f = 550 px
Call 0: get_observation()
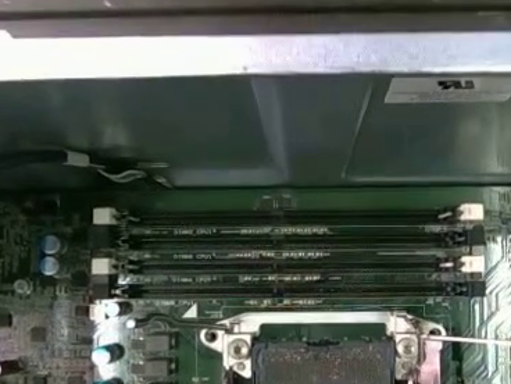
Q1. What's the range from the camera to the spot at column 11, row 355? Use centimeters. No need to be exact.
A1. 24 cm

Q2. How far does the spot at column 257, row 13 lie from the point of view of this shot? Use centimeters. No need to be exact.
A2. 9 cm

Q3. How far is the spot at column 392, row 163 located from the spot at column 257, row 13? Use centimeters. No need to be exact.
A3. 12 cm

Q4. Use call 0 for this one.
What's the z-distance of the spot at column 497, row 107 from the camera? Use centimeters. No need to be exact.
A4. 14 cm

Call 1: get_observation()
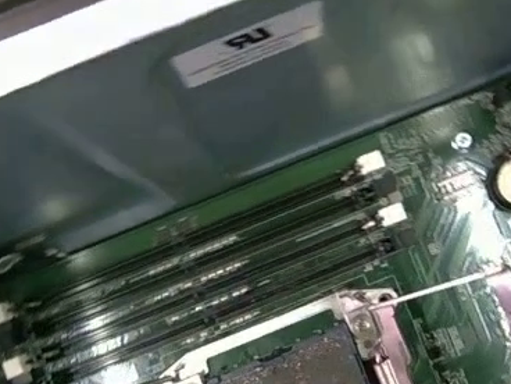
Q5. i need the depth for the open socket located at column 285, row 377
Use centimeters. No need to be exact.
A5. 20 cm

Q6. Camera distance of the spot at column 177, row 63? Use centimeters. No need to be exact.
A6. 11 cm

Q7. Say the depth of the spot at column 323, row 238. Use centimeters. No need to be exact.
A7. 21 cm

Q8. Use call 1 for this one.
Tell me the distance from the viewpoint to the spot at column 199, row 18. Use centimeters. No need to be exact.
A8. 7 cm

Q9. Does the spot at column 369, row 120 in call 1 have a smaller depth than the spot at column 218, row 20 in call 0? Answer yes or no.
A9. No

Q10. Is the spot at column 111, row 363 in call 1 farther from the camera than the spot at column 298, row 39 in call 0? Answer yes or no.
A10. Yes

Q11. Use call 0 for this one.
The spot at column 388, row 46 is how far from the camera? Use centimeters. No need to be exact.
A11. 9 cm

